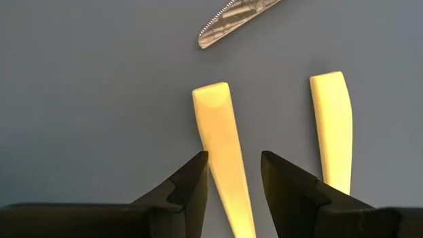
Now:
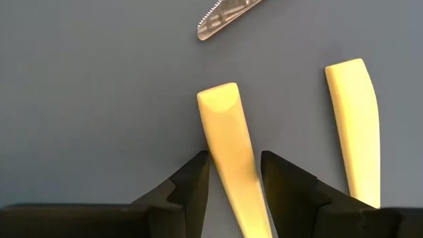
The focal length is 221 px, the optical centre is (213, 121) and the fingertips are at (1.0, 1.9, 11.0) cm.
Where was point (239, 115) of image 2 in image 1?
[229, 112]
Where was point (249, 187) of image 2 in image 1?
[237, 182]
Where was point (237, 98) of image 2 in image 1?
[228, 97]
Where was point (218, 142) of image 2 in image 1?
[211, 136]
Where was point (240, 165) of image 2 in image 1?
[229, 160]
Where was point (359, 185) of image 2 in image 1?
[333, 180]
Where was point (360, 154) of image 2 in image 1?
[335, 154]
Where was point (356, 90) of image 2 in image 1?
[335, 98]
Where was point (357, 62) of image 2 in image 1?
[337, 74]
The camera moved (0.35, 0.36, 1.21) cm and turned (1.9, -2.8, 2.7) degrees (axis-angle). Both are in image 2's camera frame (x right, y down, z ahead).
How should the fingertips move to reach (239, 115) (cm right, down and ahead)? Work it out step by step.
In image 1: (229, 112)
Lens distortion: small
With the camera's turn undone = (229, 112) rotated by (-1.9, 2.8, -2.7) degrees = (240, 118)
Disparity in y = 118 - 115 = 3 px, too small to triangulate
Depth by eye ~ 9.4 cm
Right of the camera = (x - centre x) * depth / focal length = (239 - 213) * 9.4 / 221 = 1.1 cm
Down from the camera = (y - centre y) * depth / focal length = (115 - 121) * 9.4 / 221 = -0.3 cm
Offset = (right, down, depth) - fingertips = (1.1, -0.3, 9.4) - (1.0, 1.9, 11.0) = (0.1, -2.2, -1.6) cm
Is that point where the fingertips would close? no
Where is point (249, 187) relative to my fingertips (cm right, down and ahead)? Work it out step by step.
In image 1: (237, 182)
Lens distortion: small
With the camera's turn undone = (237, 182) rotated by (-1.9, 2.8, -2.7) degrees = (251, 189)
Disparity in x = 251 - 249 = 2 px, too small to triangulate
Depth by eye ~ 10.1 cm
Right of the camera = (x - centre x) * depth / focal length = (249 - 213) * 10.1 / 221 = 1.6 cm
Down from the camera = (y - centre y) * depth / focal length = (187 - 121) * 10.1 / 221 = 3.0 cm
Offset = (right, down, depth) - fingertips = (1.6, 3.0, 10.1) - (1.0, 1.9, 11.0) = (0.6, 1.1, -0.9) cm
Is that point where the fingertips would close? yes
